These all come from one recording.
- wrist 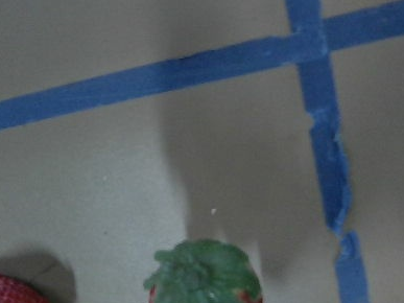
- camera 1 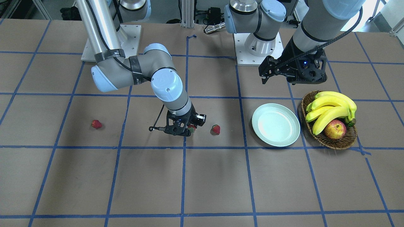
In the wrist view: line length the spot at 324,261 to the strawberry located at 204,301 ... 53 mm
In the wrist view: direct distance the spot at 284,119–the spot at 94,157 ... 66 mm
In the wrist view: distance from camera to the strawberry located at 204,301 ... 133 mm
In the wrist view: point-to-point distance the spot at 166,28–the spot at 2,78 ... 61 mm
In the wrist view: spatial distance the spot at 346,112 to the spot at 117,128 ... 74 mm
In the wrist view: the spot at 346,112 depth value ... 153 mm
